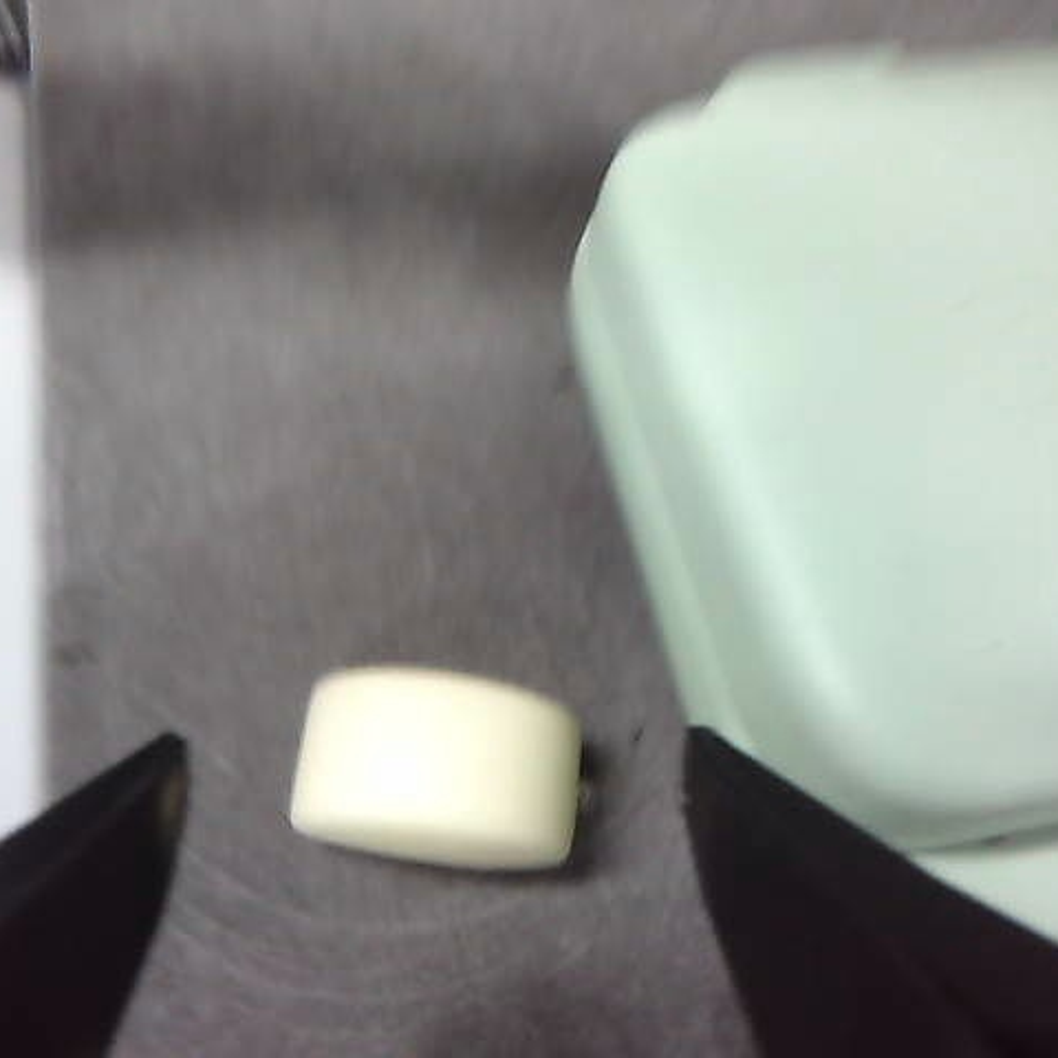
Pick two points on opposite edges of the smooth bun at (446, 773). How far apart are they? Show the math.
Physical size ≈ 4.3 cm
Endpoints: (431, 864), (463, 673)
Size in pixels = √((463 - 431)² + (864 - 673)²) = 194 px
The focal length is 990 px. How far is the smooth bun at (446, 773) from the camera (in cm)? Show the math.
Distance = focal length × physical size / size in pixels = 990 × 4.3 / 194 = 21.9 cm
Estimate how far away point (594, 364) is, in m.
0.240
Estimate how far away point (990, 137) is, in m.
0.222
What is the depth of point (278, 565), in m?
0.266
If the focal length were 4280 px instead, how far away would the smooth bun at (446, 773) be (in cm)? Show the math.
Distance = focal length × physical size / size in pixels = 4280 × 4.3 / 194 = 94.9 cm
